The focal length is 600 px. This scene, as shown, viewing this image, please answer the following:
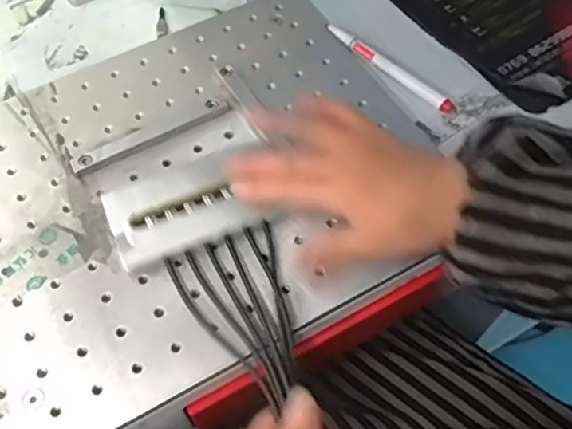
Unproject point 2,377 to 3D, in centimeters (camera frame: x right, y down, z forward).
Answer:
(-16.6, 9.5, 34.3)

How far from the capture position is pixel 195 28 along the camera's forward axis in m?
0.493

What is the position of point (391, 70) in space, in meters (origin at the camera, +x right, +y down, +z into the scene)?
(0.081, -0.112, 0.465)

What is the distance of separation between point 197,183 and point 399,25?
229 mm

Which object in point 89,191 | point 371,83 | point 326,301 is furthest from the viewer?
point 371,83

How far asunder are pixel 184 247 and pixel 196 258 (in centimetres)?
1.1

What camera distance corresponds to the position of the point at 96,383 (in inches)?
13.48

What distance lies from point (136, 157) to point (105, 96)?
67 millimetres

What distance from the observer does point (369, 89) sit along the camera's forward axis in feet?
1.506

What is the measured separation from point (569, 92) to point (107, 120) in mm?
348

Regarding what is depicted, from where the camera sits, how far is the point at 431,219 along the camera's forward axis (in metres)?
0.345

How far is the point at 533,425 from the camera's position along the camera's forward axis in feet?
1.603

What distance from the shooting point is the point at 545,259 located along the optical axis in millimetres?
332

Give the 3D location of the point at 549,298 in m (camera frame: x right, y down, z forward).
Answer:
(0.149, 0.047, 0.350)

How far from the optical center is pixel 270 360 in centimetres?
33.7

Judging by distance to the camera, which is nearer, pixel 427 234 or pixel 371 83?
pixel 427 234

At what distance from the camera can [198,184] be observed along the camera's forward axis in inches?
15.67

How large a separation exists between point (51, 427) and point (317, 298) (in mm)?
168

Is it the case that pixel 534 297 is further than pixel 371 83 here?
No

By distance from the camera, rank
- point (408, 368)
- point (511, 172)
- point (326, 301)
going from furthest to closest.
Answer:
point (408, 368), point (326, 301), point (511, 172)

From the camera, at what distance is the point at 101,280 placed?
1.227 feet

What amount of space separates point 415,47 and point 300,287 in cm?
23.4

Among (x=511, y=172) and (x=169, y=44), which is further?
(x=169, y=44)
